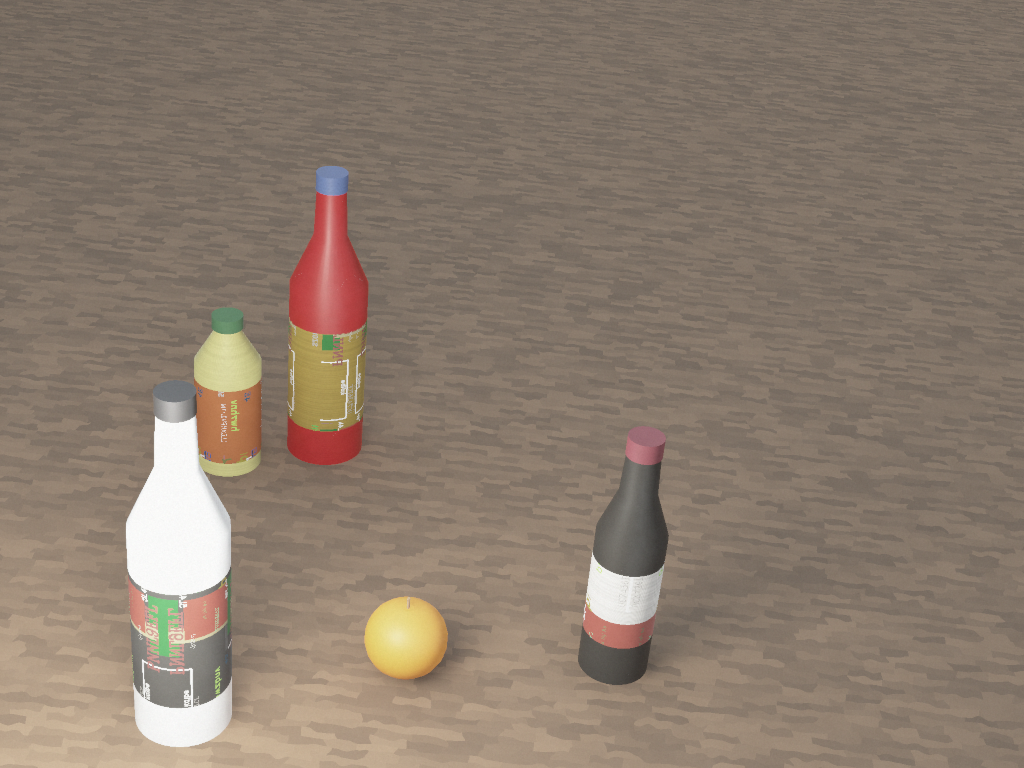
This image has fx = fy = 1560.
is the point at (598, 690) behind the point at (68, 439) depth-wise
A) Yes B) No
B
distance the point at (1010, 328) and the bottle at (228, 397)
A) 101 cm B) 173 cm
A
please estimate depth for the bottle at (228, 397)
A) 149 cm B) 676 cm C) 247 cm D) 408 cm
A
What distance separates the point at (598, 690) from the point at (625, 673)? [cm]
3 cm
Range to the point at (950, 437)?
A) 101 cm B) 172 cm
B
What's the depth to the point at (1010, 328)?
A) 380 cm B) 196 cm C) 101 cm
B
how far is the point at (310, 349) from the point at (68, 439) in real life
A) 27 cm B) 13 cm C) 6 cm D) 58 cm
A
